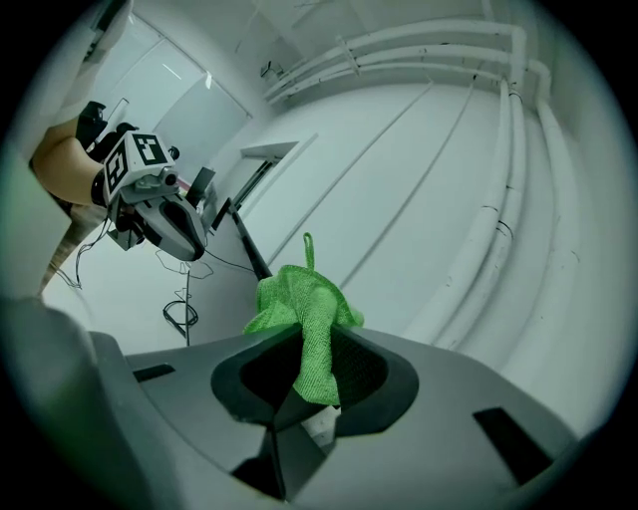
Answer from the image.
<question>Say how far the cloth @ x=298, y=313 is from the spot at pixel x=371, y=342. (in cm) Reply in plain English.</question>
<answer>The cloth @ x=298, y=313 and the spot at pixel x=371, y=342 are 5.7cm apart.</answer>
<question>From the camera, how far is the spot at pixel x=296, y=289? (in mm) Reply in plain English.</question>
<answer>From the viewpoint of this photo, the spot at pixel x=296, y=289 is 119mm away.</answer>
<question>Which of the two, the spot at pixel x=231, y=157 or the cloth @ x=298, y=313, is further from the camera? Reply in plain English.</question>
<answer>Of the spot at pixel x=231, y=157 and the cloth @ x=298, y=313, the more remote from the camera is the spot at pixel x=231, y=157.</answer>
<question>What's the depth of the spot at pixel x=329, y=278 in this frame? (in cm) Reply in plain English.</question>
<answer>From the lens, the spot at pixel x=329, y=278 is about 44.4cm away.</answer>
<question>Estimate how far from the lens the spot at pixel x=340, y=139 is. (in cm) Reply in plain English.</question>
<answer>The spot at pixel x=340, y=139 appears at a camera distance of 72.5cm.</answer>
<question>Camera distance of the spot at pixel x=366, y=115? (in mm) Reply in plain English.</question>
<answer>Relative to the camera, the spot at pixel x=366, y=115 sits at a depth of 724mm.</answer>
